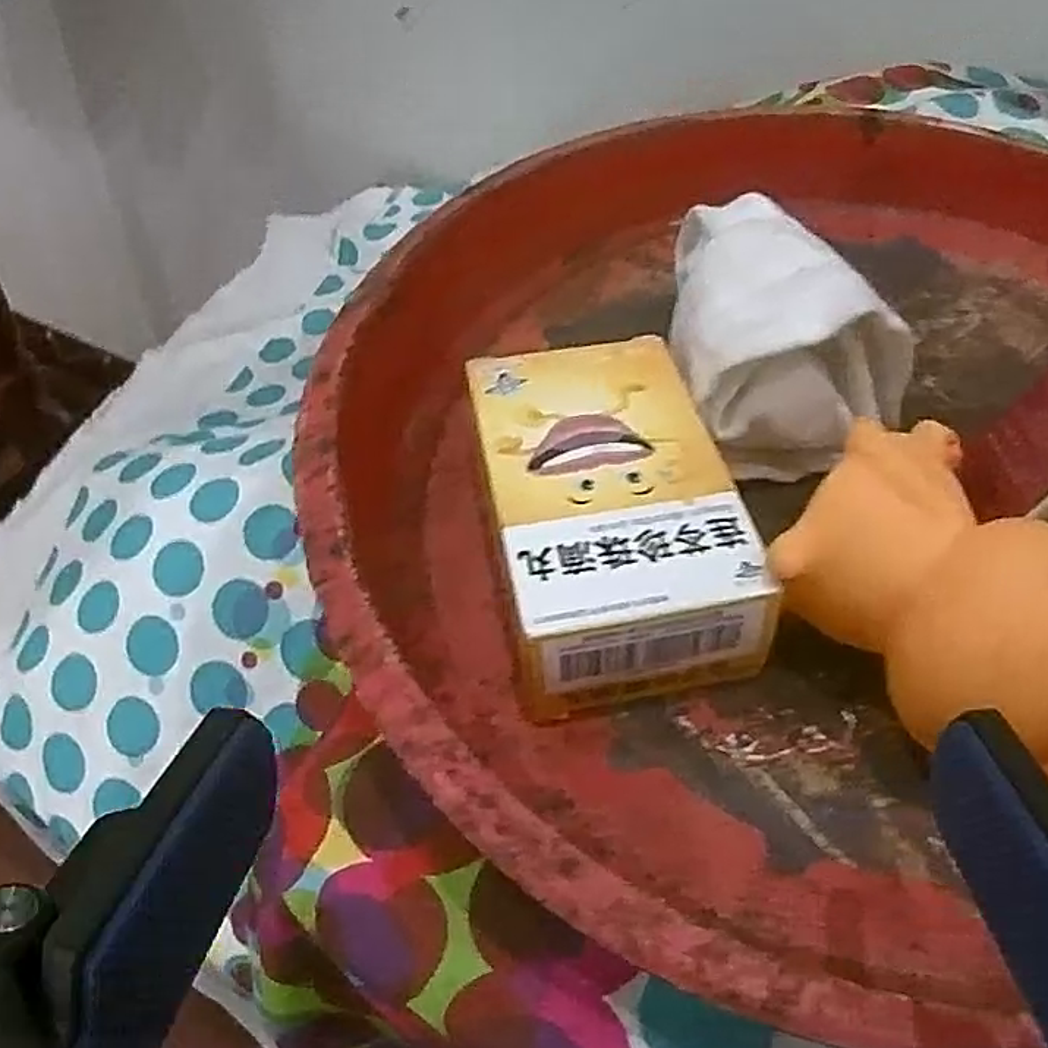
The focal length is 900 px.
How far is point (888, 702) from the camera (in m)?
0.185
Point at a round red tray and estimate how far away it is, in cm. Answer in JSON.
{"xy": [742, 843], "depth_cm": 16.3}
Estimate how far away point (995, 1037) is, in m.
0.099
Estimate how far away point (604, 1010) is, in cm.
14.0
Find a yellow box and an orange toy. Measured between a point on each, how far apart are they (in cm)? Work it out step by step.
Yellow box: at (636, 578), depth ≈ 17.3 cm
Orange toy: at (1003, 617), depth ≈ 14.5 cm
Gap across the image ≈ 6.3 cm
Depth gap = 17.3 - 14.5 = 2.8 cm
Distance = √(gap across the image² + depth gap²) = √(6.3² + 2.8²) = 6.9 cm
